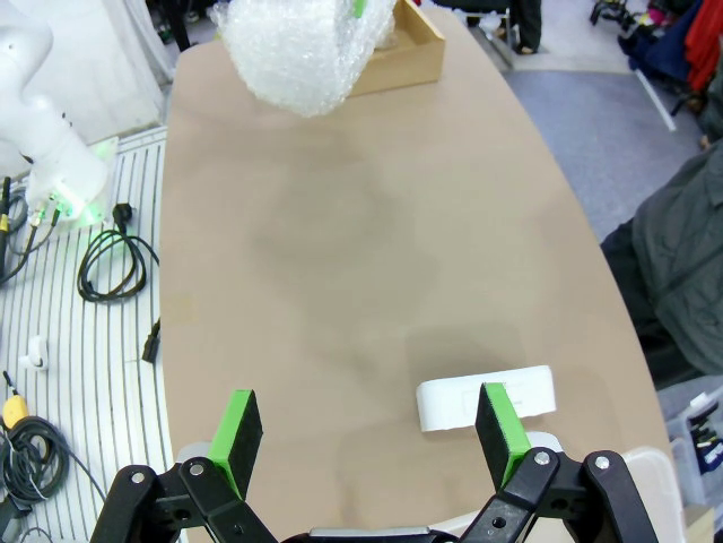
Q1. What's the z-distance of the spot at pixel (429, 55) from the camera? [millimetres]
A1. 594 millimetres.

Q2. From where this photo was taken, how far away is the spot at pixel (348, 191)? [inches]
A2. 21.8 inches, roughly.

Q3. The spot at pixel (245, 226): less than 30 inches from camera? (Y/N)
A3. Y

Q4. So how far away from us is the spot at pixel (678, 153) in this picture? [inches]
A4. Depth: 72.9 inches.

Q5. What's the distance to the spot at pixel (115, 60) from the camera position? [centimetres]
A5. Roughly 137.3 centimetres.

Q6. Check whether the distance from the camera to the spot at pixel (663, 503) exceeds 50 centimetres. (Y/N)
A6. N

